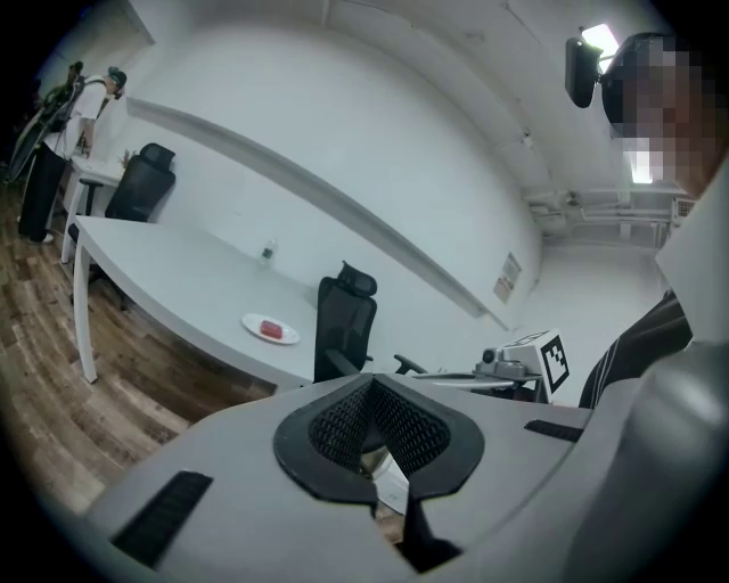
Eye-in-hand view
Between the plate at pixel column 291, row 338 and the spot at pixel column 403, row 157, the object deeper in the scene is the spot at pixel column 403, row 157.
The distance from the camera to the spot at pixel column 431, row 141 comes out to 44.7 inches.
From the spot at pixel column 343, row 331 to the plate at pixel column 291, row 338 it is 21.9 inches.
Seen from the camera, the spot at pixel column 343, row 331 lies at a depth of 40.0 inches.
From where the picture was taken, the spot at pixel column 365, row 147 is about 40.4 inches away.
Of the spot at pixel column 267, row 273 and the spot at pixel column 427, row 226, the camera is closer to the spot at pixel column 267, row 273.
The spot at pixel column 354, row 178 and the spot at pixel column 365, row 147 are 10.5 inches apart.
